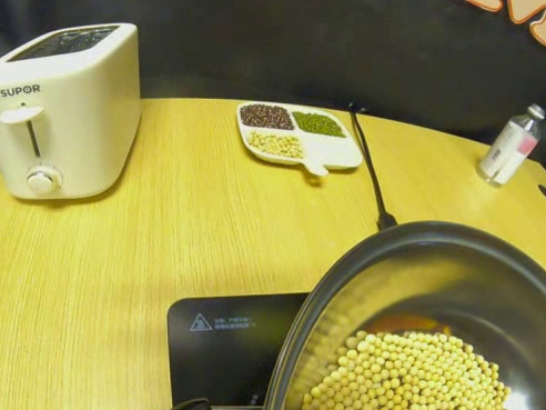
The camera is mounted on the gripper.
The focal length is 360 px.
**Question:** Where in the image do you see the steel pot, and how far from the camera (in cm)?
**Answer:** <479, 282>, 9.9cm

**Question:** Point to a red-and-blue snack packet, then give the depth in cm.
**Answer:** I can't spot any red-and-blue snack packet.

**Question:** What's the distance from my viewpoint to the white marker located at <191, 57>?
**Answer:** This photo doesn't show any white marker.

